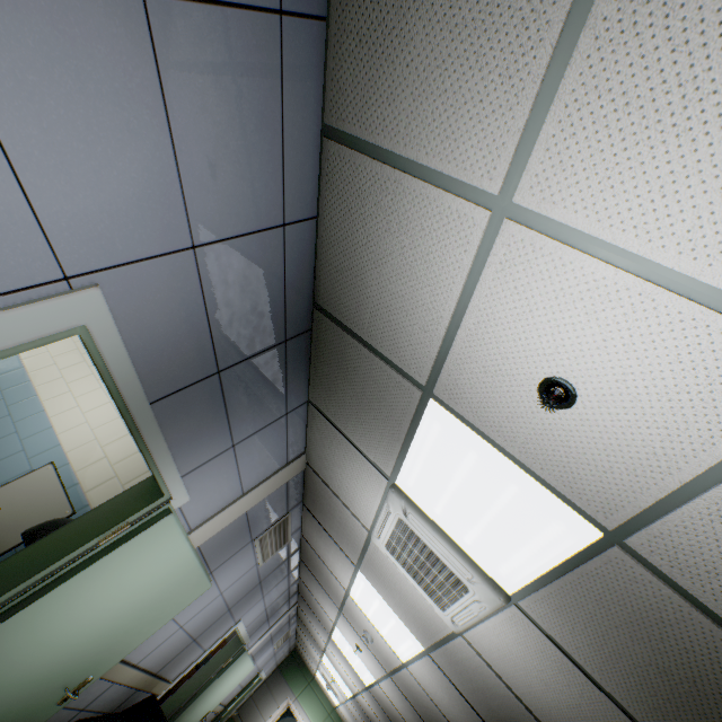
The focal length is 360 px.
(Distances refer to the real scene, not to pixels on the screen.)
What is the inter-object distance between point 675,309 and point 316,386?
225cm

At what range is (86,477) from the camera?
3158mm

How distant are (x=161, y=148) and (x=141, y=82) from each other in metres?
0.19

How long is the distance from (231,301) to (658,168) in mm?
1795

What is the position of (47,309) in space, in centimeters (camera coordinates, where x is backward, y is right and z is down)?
(-134, -116, -19)

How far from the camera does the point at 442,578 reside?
2.58 meters

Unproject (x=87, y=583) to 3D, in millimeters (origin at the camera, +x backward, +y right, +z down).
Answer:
(-2279, -1727, 1407)

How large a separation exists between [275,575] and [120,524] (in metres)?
3.95

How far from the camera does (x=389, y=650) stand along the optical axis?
4441 mm

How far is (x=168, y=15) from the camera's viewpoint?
1.13m

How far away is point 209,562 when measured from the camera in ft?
11.9

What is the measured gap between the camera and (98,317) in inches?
58.4

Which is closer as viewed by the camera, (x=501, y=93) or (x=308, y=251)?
(x=501, y=93)

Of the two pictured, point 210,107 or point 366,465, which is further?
point 366,465

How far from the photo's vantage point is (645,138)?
0.93 metres

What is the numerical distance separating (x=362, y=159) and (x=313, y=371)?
1.59 m

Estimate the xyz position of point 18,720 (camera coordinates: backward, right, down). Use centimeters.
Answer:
(-247, -235, 246)

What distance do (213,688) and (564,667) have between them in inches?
278

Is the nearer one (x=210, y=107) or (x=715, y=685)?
(x=210, y=107)

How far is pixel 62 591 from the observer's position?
2170mm

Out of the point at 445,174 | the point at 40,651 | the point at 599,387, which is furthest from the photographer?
the point at 40,651

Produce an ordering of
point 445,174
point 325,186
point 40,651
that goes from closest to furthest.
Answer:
point 445,174
point 325,186
point 40,651

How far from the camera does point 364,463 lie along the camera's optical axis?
9.27ft
